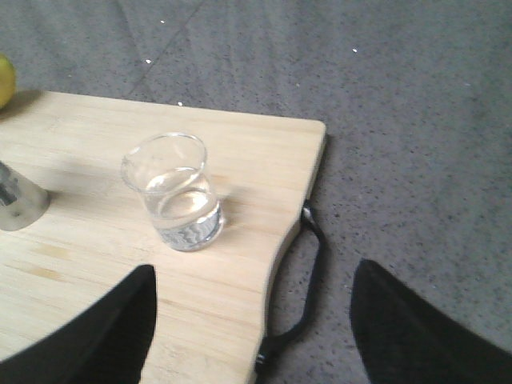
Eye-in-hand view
State whether the lemon appears left or right of the gripper.
left
What is the Euclidean distance from the gripper fingertips to the black strap handle in centimetres?
approximately 10.0 cm
In the wrist camera, up or down from the end effector centerline, how far is the lemon in centimetres?
3.9 cm up
